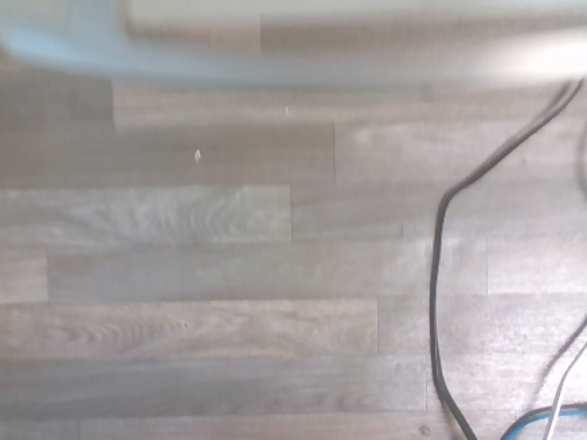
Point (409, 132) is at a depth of 92.1 centimetres.
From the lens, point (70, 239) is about 91.1 centimetres away.
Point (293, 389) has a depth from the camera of 92.7 centimetres.
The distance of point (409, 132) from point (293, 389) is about 32.0 centimetres.
